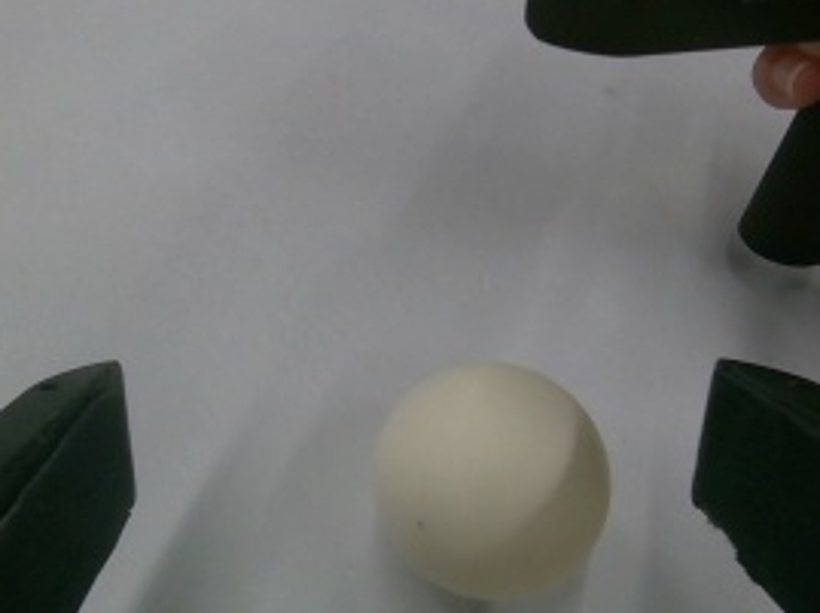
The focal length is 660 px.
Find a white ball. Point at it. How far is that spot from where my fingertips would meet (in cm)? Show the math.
Where the fingertips would meet: pixel (401, 395), depth ≈ 11.4 cm
White ball: pixel (489, 449), depth ≈ 10.3 cm
Forward = object depth - fingertip depth = 10.3 - 11.4 = -1.1 cm
Right of the fingertips ≈ 1.3 cm
Down from the fingertips ≈ 0.8 cm
Distance = sqrt(forward^2 + right^2 + down^2) = sqrt((-1.1)^2 + 1.3^2 + 0.8^2) = 1.9 cm
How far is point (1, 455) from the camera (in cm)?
6.7
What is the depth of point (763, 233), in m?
0.176
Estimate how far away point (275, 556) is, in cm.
12.7
